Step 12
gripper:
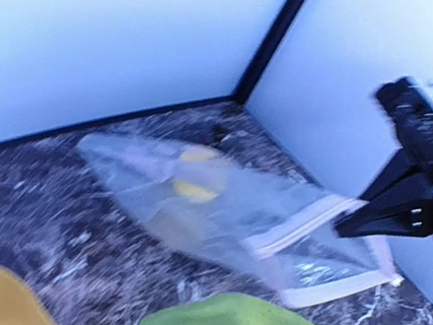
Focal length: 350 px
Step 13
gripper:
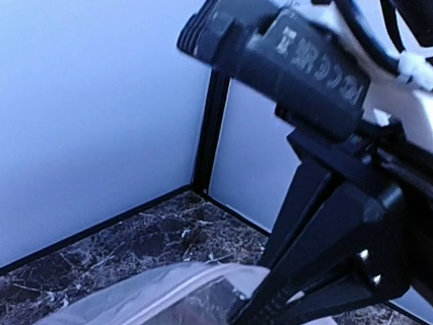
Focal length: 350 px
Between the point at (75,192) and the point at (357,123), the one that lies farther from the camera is the point at (75,192).
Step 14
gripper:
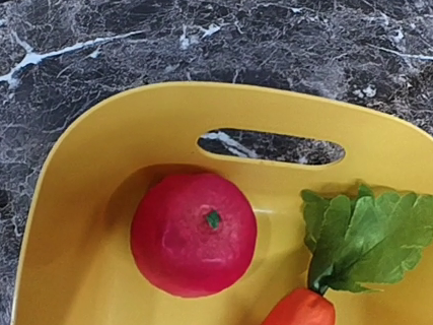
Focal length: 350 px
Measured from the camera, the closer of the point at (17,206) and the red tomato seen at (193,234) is the red tomato seen at (193,234).
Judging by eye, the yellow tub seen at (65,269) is 150 millimetres from the camera.
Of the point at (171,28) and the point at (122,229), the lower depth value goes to the point at (122,229).
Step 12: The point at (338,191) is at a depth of 733 millimetres.
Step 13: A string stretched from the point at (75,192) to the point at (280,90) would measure 521 millimetres.
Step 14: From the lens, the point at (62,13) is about 285 millimetres away.
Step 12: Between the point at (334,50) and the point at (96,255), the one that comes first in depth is the point at (96,255).
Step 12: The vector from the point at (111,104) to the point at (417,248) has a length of 655 millimetres.
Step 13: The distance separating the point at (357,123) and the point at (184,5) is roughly 544 millimetres.
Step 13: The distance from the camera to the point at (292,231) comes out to 132 millimetres.
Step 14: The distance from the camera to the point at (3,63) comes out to 260 millimetres.
